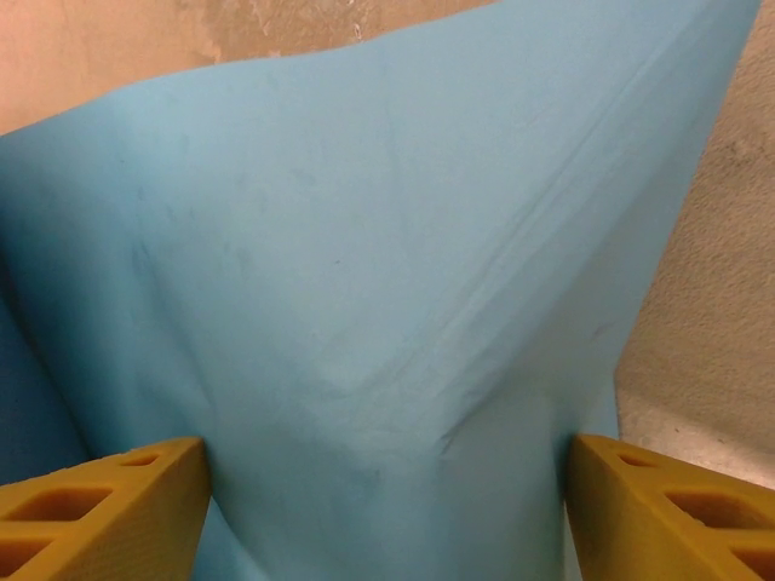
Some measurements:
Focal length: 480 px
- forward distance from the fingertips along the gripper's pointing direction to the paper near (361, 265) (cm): 1.2
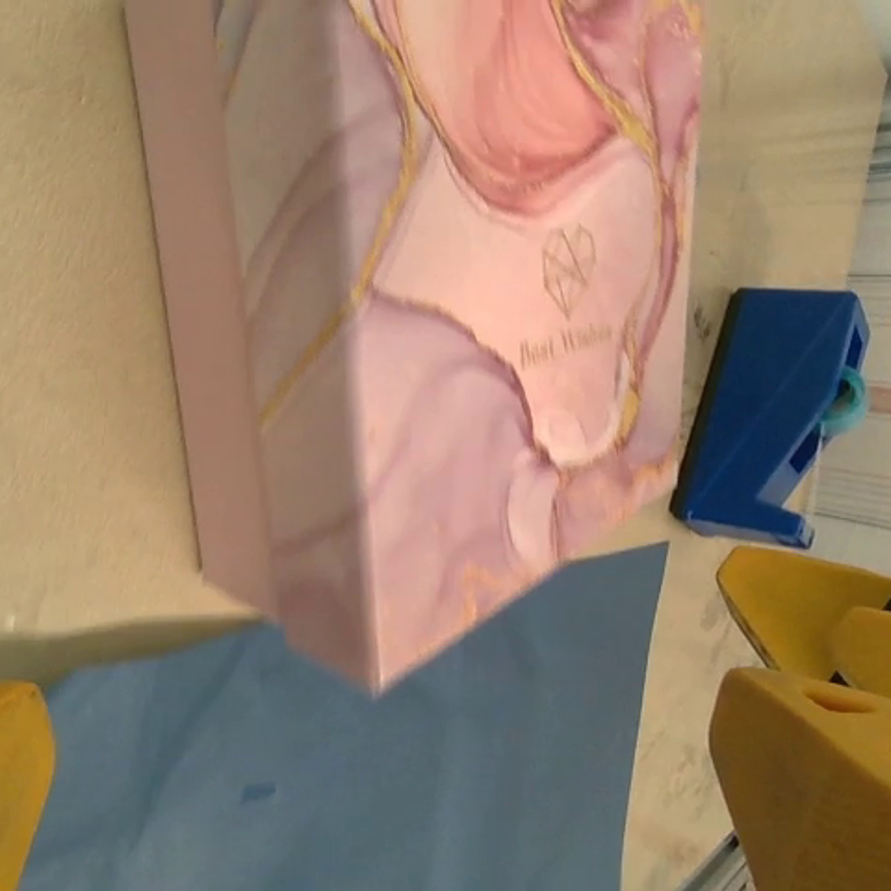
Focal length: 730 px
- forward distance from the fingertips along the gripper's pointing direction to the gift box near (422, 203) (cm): 7.4
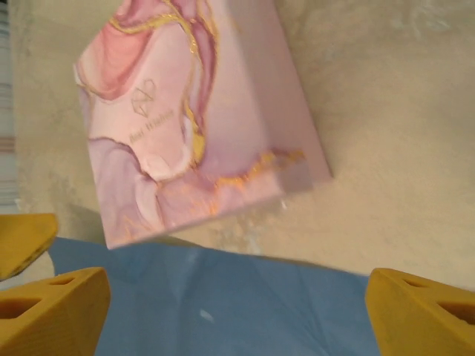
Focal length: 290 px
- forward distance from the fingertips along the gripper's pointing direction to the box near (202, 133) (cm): 7.2
